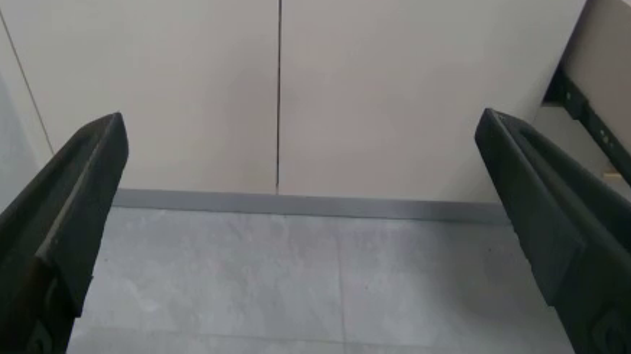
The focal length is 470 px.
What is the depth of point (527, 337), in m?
0.830
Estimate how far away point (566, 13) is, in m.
0.650
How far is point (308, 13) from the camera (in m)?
0.672
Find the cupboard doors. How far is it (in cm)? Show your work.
Pixel: (140, 28)
Endpoints: (12, 37), (277, 37)
Apparent size = 277 - 12 = 265 px
Physical size ≈ 40.2 cm
Distance from the camera = focal length · physical size / apparent size = 470 · 40.2 / 265 = 71.3 cm
